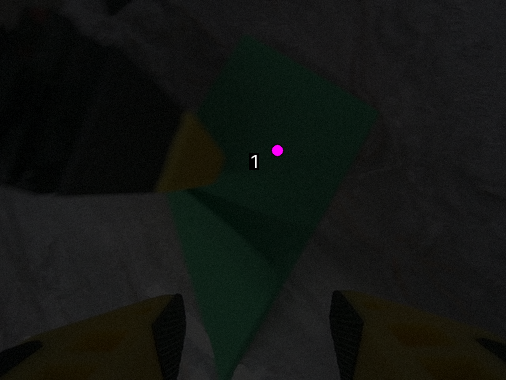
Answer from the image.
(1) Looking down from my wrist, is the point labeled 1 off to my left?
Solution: no
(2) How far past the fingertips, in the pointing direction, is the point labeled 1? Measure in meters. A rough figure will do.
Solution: 0.13
